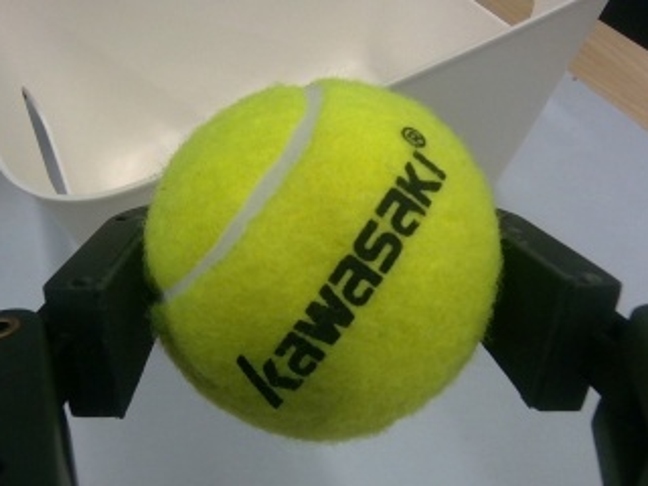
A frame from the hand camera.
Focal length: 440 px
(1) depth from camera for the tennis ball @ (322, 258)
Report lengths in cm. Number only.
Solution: 6.7
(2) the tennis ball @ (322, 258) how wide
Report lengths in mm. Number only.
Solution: 61
